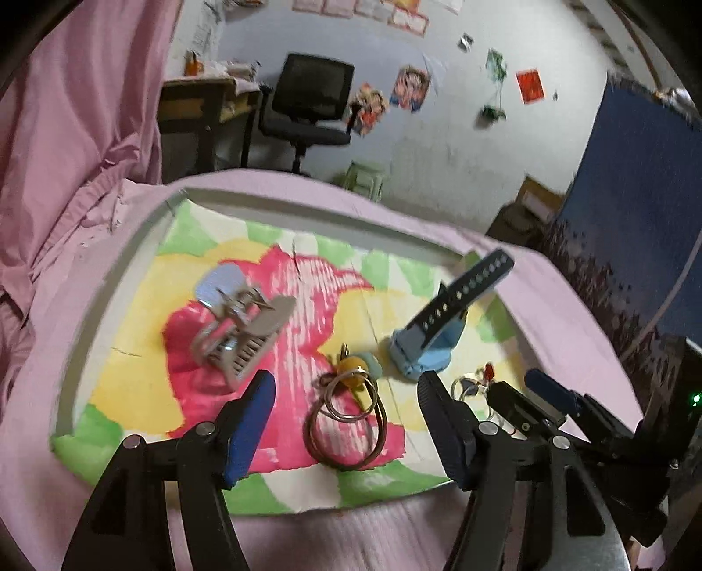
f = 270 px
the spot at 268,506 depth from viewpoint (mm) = 76
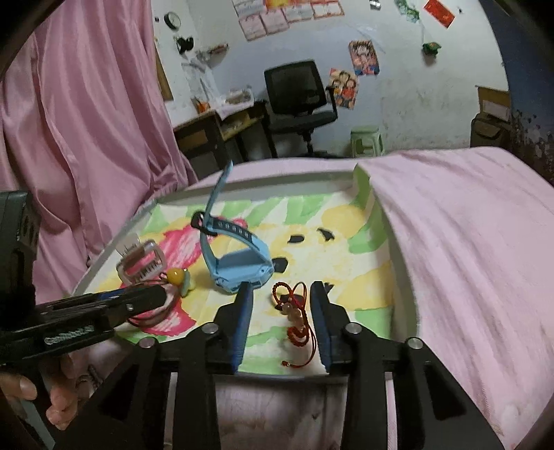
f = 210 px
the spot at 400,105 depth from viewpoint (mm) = 1500
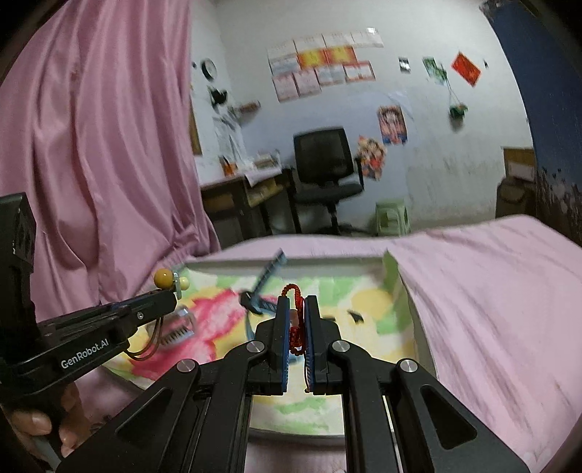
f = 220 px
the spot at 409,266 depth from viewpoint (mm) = 329
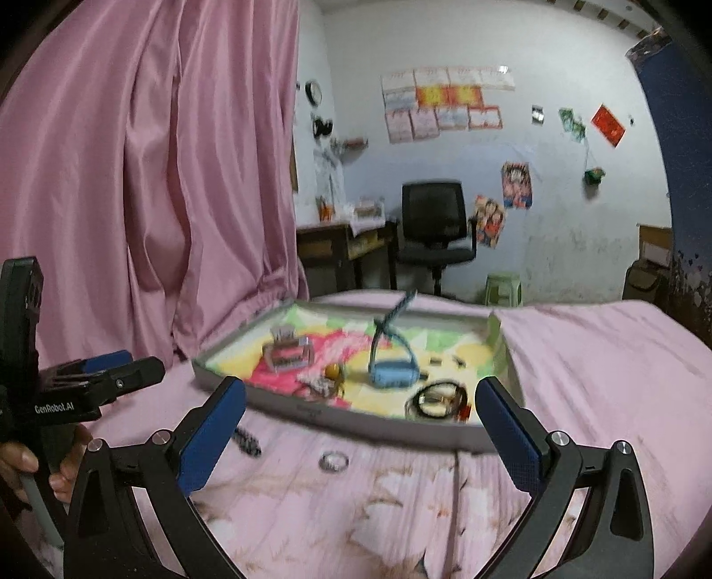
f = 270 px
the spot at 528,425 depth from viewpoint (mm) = 65
